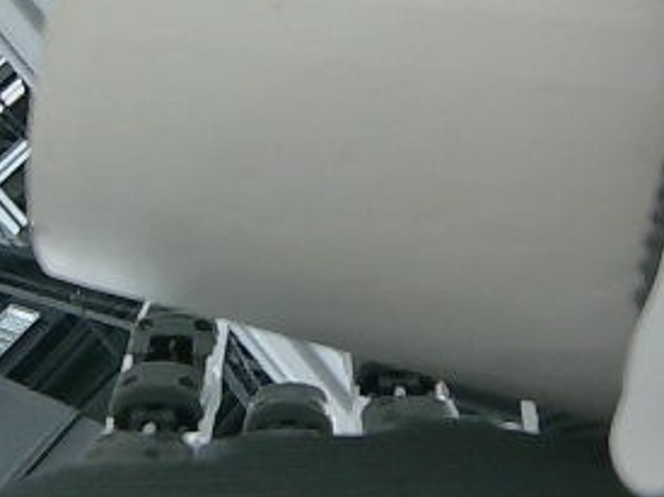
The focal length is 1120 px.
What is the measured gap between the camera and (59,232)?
13.8 cm

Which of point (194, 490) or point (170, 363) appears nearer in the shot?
point (194, 490)

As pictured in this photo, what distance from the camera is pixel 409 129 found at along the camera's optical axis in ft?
0.373

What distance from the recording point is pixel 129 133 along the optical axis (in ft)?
0.417

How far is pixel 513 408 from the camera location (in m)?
0.192

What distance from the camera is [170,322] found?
6.32 inches

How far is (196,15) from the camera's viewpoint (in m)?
0.123

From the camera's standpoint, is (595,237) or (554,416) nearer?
(595,237)

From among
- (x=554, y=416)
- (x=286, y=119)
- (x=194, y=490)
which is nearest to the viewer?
(x=194, y=490)

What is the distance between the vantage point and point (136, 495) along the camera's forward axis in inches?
3.76

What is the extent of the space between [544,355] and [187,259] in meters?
0.042

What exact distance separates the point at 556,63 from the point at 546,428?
59 millimetres

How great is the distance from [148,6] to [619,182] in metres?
0.056

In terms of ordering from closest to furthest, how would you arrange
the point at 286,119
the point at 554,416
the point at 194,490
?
the point at 194,490
the point at 286,119
the point at 554,416

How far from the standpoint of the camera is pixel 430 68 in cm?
11.2

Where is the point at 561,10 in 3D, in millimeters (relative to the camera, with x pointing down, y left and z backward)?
(-23, -22, -108)

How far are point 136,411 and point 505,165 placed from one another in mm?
66

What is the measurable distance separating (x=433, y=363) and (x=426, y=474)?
1.30 inches

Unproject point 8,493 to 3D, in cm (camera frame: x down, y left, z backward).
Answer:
(2.1, 2.7, -9.7)

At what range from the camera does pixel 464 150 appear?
11.2cm

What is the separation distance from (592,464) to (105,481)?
0.139ft

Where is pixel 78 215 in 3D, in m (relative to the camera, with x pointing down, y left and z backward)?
(-0.004, 0.031, -0.135)
